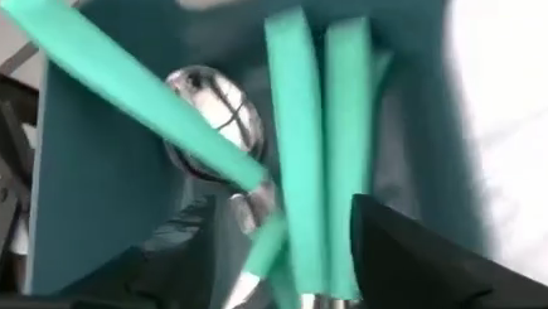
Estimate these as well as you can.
**Question:** Which is nearer in depth, the spot at pixel (523, 149) or the spot at pixel (387, 254)?
**Answer:** The spot at pixel (387, 254)

**Question:** Tell me how far into the scene the spot at pixel (102, 254) sits, measured from the camera.
**Answer:** 160 mm

**Question:** Tell me how far into the scene the spot at pixel (428, 192) sits, measured from the camera.
**Answer:** 171 mm

**Question:** Give me the depth of the spot at pixel (387, 216).
**Answer:** 92 mm

**Question:** camera to the spot at pixel (382, 32) longer than camera to the spot at pixel (10, 286)? Return a boolean.
**Answer:** False

